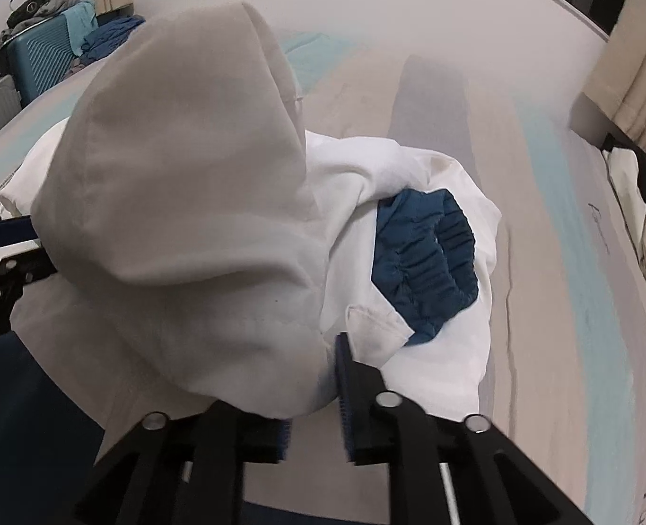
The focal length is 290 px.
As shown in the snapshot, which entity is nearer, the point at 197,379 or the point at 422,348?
the point at 197,379

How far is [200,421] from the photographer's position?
2.58 inches

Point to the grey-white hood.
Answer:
(179, 190)

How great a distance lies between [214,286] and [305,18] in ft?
3.044

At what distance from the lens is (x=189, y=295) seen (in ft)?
0.245

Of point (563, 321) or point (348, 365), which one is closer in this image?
point (348, 365)

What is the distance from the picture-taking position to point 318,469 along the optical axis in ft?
0.440

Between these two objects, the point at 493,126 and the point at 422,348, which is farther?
the point at 493,126

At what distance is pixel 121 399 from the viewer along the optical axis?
0.133 m

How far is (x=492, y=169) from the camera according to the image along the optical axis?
38.8cm

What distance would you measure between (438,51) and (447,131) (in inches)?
17.87

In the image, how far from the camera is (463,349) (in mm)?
145

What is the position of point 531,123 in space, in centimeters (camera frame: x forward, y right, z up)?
(53.2, 51.8, 35.0)

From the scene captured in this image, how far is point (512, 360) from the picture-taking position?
207 mm

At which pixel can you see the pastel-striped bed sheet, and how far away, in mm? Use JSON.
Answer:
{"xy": [525, 227], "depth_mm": 323}

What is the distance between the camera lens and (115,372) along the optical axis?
14.0 centimetres

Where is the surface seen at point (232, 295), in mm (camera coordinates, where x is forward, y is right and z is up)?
(77, -24, -9)

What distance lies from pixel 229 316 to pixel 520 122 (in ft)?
2.434

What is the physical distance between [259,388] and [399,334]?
0.069 m
